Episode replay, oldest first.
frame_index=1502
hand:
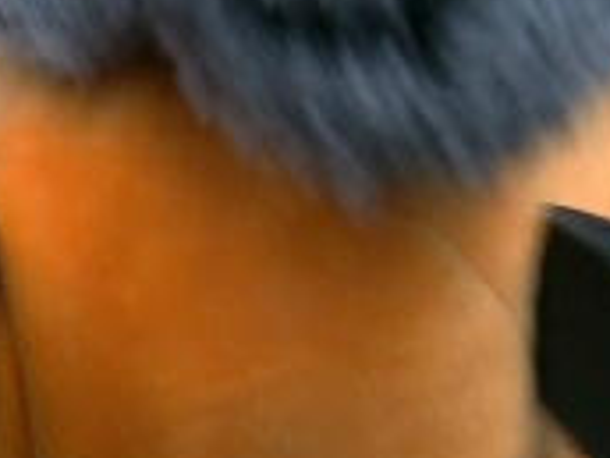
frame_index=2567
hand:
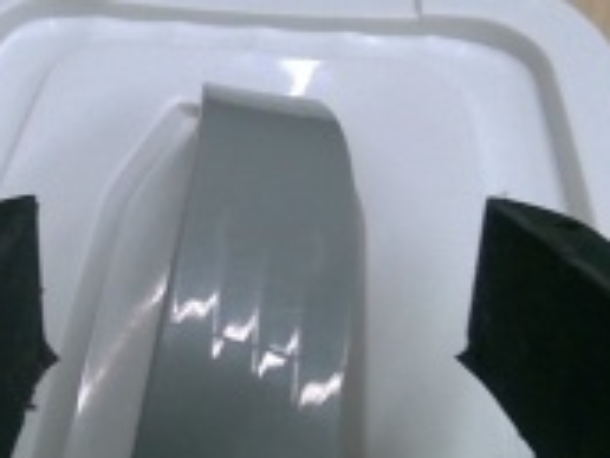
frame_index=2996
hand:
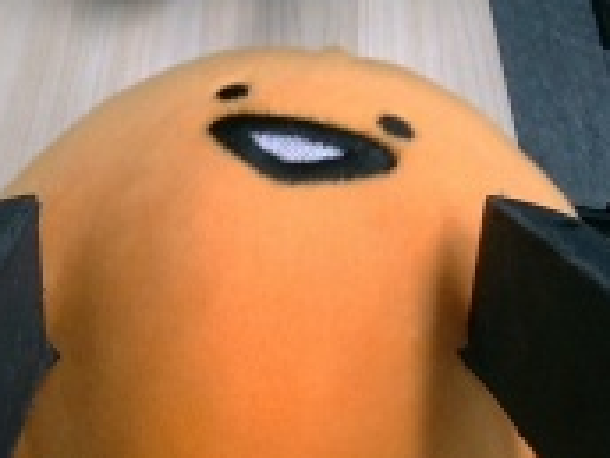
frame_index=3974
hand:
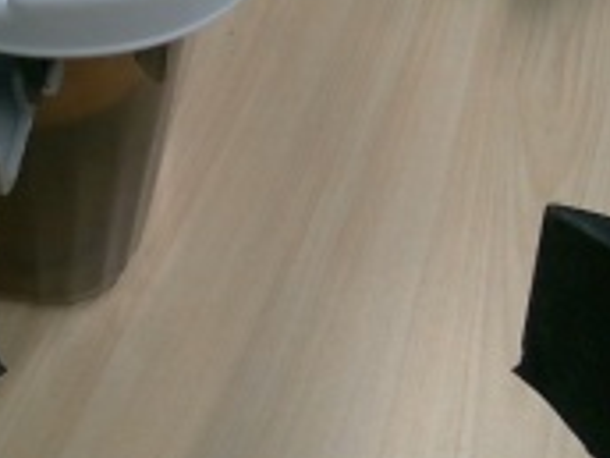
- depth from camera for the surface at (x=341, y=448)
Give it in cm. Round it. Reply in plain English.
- From the lens, the surface at (x=341, y=448) is about 23 cm away.
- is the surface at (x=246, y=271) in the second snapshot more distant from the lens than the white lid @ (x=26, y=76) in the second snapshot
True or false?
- false
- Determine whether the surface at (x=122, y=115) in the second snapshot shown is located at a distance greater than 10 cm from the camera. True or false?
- true
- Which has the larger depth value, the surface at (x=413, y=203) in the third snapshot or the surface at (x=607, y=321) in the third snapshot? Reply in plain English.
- Between the surface at (x=413, y=203) in the third snapshot and the surface at (x=607, y=321) in the third snapshot, the more distant from the lens is the surface at (x=413, y=203) in the third snapshot.
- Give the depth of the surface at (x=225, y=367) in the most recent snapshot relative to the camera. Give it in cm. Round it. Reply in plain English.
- The picture puts the surface at (x=225, y=367) in the most recent snapshot at a depth of 23 cm.
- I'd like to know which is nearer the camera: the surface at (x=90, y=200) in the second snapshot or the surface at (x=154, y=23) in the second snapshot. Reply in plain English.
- When the surface at (x=90, y=200) in the second snapshot and the surface at (x=154, y=23) in the second snapshot are compared by distance to the camera, the closer is the surface at (x=90, y=200) in the second snapshot.
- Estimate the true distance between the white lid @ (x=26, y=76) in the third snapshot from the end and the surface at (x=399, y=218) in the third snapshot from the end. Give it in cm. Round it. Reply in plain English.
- The surface at (x=399, y=218) in the third snapshot from the end lies at a distance from the white lid @ (x=26, y=76) in the third snapshot from the end of about 10 cm.
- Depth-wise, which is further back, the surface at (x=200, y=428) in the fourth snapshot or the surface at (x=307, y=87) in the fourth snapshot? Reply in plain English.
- For the surface at (x=200, y=428) in the fourth snapshot versus the surface at (x=307, y=87) in the fourth snapshot, the deeper object is the surface at (x=307, y=87) in the fourth snapshot.
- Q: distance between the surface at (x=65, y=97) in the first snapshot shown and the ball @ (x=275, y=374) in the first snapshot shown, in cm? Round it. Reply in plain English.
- Taking depth into account, the surface at (x=65, y=97) in the first snapshot shown and the ball @ (x=275, y=374) in the first snapshot shown are 4 cm apart.
